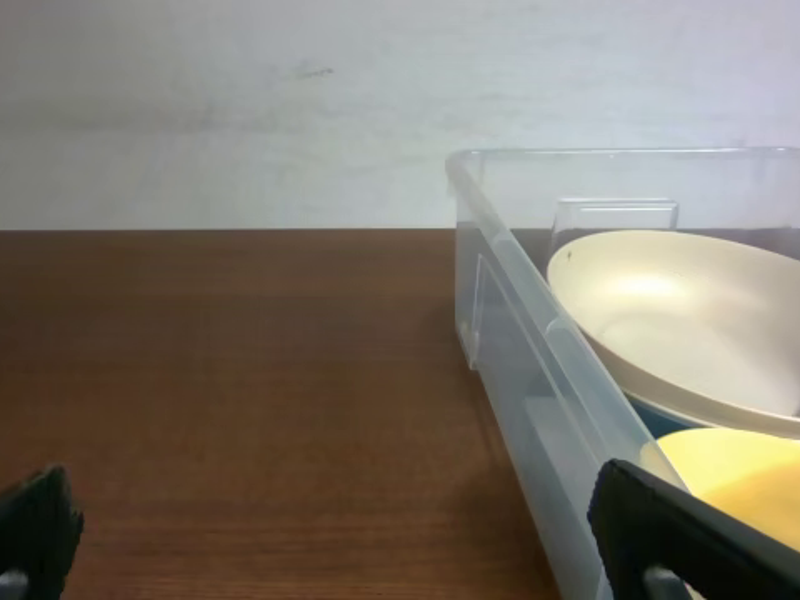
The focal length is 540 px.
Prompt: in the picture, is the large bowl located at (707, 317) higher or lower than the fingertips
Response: Higher.

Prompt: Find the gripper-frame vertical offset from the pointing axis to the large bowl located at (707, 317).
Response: 0.11 metres down.

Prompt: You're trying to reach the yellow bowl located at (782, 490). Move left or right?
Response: Right.

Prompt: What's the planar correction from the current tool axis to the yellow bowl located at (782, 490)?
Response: 0.20 metres to the right / 0.11 metres down.

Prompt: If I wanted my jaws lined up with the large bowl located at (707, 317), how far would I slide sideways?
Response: 0.27 metres to the right.

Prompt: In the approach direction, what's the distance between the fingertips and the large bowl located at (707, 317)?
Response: ~0.27 metres.

